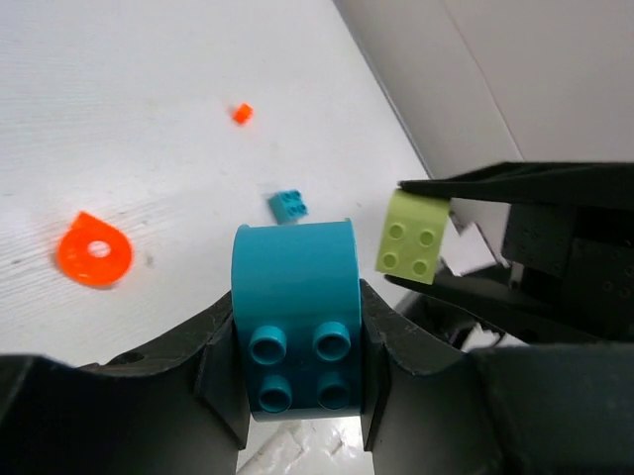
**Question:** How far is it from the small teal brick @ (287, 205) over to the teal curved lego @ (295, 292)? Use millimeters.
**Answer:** About 327 mm, straight-line.

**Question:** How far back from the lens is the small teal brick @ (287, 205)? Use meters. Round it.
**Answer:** About 0.42 m.

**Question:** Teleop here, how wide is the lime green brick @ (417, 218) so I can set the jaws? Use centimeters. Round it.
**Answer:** 3 cm or so.

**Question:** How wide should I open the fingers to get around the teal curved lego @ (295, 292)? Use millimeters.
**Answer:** About 33 mm across.

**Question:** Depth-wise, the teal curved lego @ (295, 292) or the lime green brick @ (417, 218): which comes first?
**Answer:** The teal curved lego is the nearer one.

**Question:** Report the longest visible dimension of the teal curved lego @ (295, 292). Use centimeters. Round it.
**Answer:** Roughly 6 cm.

